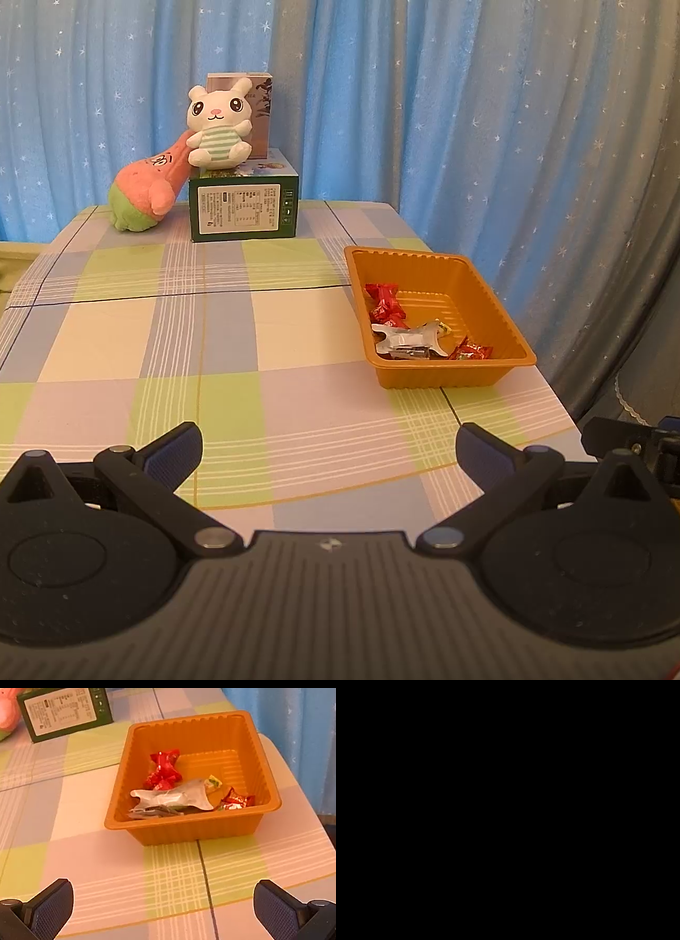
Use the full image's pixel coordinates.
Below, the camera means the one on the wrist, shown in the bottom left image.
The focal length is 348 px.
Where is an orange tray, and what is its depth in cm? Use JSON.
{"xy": [265, 764], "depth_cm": 45.7}
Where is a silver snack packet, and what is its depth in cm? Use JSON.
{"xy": [172, 799], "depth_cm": 48.8}
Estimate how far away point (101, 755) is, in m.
0.681
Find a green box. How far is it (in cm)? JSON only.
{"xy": [66, 709], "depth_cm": 75.0}
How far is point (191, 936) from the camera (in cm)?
35.2
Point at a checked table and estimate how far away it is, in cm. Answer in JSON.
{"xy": [3, 833], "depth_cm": 54.6}
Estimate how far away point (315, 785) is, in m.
1.244
